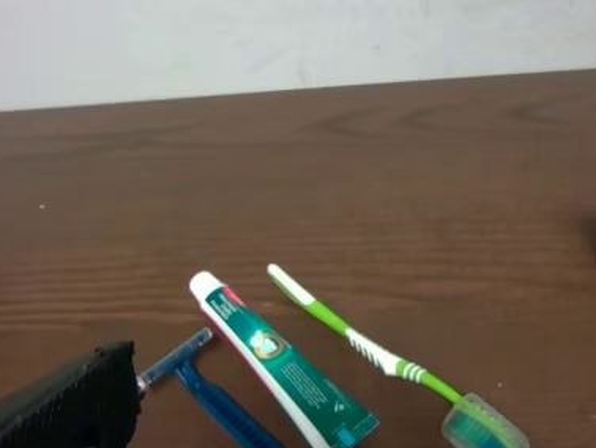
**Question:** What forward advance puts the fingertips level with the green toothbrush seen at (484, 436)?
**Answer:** 8.9 cm ahead.

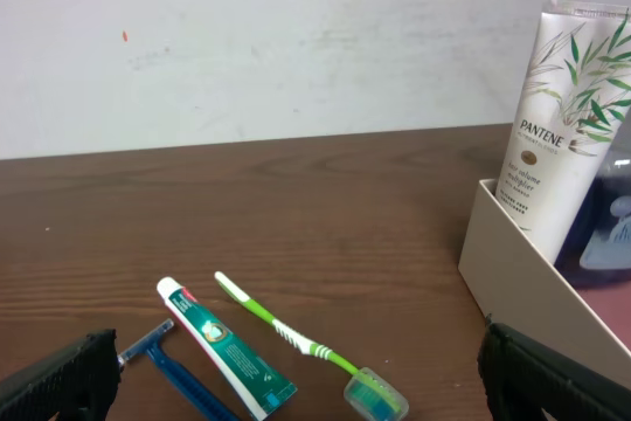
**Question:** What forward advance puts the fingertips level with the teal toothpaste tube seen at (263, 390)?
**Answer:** 10.2 cm ahead.

